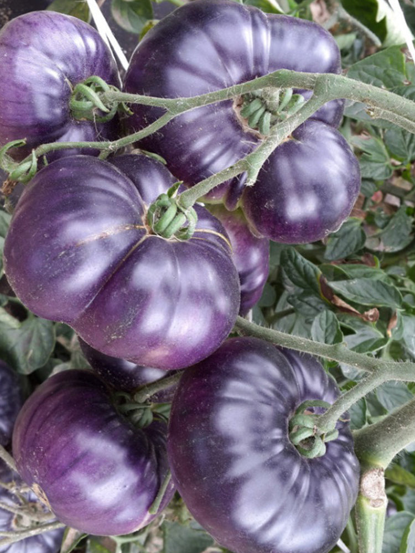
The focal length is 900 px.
Q1. What is the depth value of the thick green stem at pixel (351, 398), in centimetres?
A1. Roughly 38.3 cm from the viewpoint.

Q2. Next, the distance between the ribbed purple tomato at pixel (91, 455) and the thick green stem at pixel (351, 398). (in centimetres)
A2. Close to 12.8 cm.

Q3. Quick sanity check: the green leaf at pixel (368, 292) more than 70 cm out from the camera? Return a boolean.
A3. false

Q4. What's the z-distance of the tomato calyx at pixel (266, 108) from the camera, in centimetres?
A4. Somewhere near 42.9 cm.

